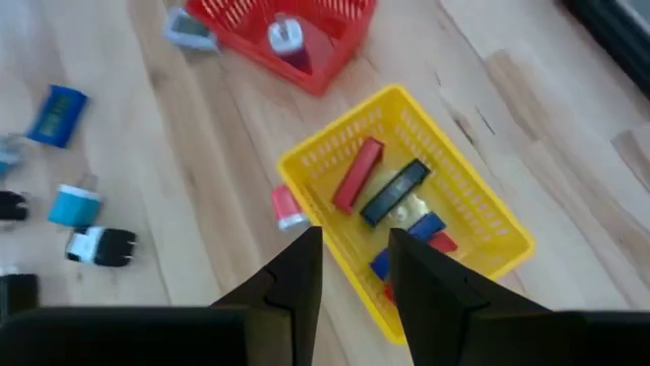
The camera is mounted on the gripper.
From the fingertips, the nearer of the red basket at <332, 19> and the red plug at <369, 156> is the red plug.
The gripper-frame vertical offset from the gripper line to the yellow basket at <389, 118> comes out to one centimetre up.
For the fingertips to be even with the yellow basket at <389, 118>, the arm must advance nineteen centimetres.
Taken left-right from the claw, the yellow basket at <389, 118> is located four centimetres to the right.
